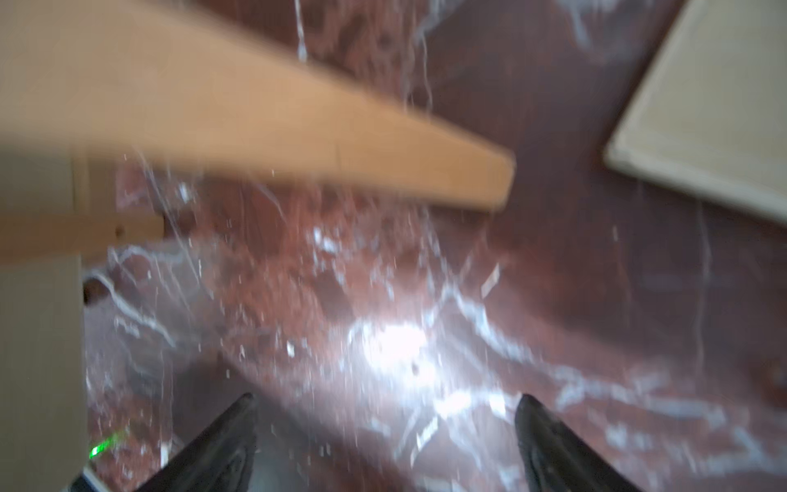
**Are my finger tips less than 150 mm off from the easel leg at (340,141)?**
yes

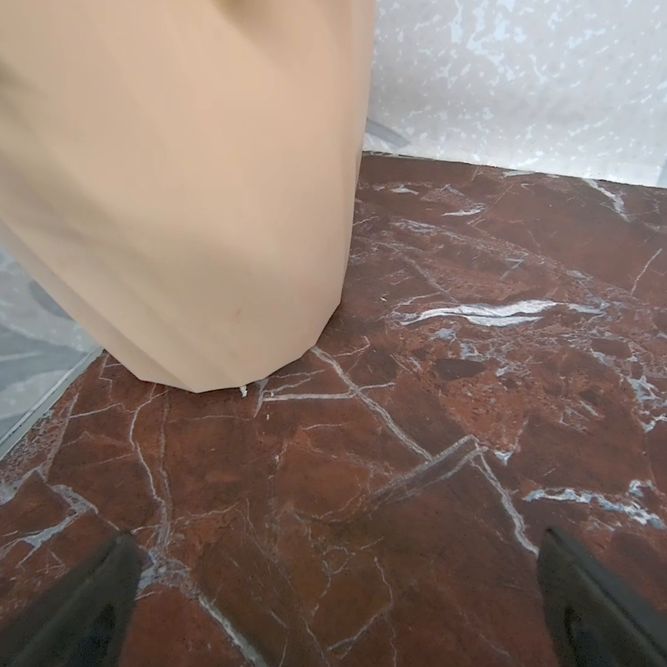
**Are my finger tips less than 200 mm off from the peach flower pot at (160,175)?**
yes

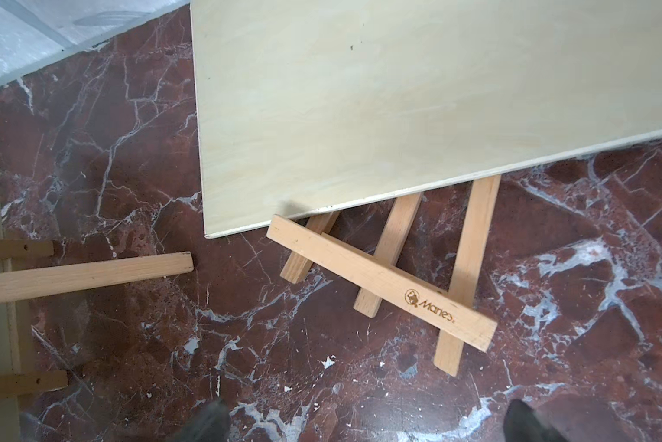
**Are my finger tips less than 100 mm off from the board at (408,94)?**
no

